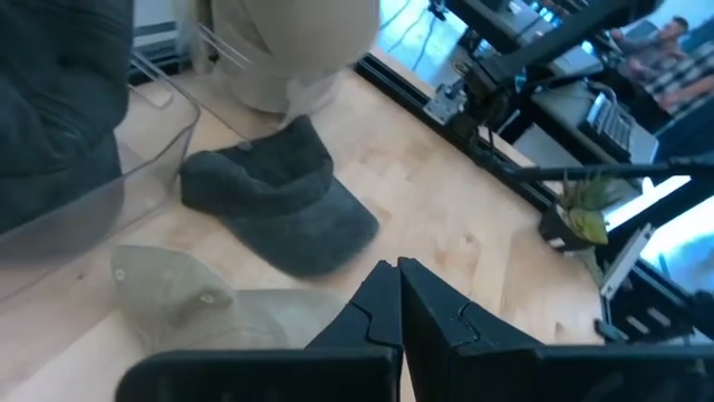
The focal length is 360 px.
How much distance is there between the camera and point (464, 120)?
27.48 inches

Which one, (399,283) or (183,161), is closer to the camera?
(399,283)

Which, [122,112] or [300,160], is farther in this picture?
[300,160]

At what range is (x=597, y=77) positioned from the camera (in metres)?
1.300

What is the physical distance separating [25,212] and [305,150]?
267 mm

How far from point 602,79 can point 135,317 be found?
160.9 centimetres

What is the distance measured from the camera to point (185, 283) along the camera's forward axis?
0.245m

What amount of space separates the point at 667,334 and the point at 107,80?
3.176ft

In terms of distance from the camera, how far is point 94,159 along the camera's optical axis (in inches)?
10.20

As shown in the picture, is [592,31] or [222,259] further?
[592,31]

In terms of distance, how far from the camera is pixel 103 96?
0.840 feet

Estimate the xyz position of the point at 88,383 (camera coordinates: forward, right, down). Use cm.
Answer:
(24.7, -18.8, 12.3)

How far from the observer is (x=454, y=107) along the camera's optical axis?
75.0cm

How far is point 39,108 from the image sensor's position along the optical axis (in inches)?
9.21

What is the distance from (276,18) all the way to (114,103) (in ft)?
0.647

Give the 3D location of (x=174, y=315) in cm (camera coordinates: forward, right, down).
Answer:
(24.8, -12.8, 7.6)

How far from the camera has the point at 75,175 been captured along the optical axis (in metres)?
0.250

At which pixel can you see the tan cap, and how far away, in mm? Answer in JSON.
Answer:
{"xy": [201, 307], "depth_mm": 243}
